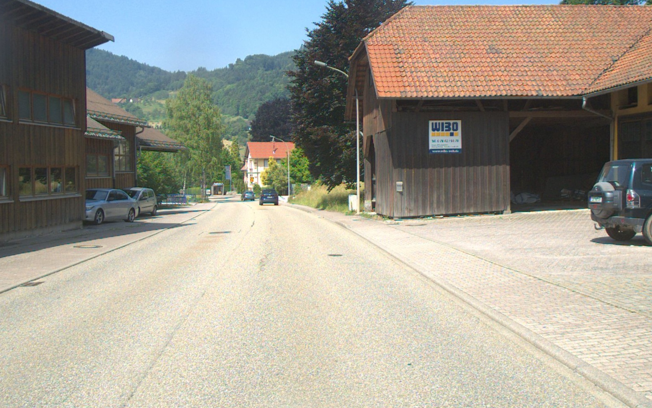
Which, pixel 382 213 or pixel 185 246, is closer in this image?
pixel 185 246

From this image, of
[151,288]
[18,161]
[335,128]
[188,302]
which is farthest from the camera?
[335,128]

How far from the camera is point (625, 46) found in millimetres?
28571

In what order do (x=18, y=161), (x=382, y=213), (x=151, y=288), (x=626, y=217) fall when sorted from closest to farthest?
(x=151, y=288)
(x=626, y=217)
(x=18, y=161)
(x=382, y=213)

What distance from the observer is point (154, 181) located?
216 feet

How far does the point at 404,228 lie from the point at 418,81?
6037mm

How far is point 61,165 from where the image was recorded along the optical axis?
24097mm

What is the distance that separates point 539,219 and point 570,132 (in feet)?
44.8

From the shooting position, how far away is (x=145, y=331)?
7184 mm

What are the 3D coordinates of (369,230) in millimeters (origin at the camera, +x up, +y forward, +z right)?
(-872, 23616, 1502)

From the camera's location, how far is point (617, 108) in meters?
27.2

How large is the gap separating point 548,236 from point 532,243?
1.68 metres

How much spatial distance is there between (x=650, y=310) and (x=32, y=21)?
19.9 meters

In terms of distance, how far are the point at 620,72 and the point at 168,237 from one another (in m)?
17.2

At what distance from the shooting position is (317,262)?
13871mm

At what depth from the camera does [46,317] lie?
27.4ft

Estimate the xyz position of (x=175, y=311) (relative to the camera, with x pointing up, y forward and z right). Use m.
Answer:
(-1.26, 8.33, -1.87)

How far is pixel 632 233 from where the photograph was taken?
16404mm

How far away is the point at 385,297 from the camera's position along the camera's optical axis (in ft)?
31.4

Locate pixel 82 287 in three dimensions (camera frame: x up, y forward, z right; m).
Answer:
(-1.30, 10.94, -3.96)

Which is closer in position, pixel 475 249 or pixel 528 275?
pixel 528 275

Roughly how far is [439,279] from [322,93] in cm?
3070

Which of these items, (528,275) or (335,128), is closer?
(528,275)
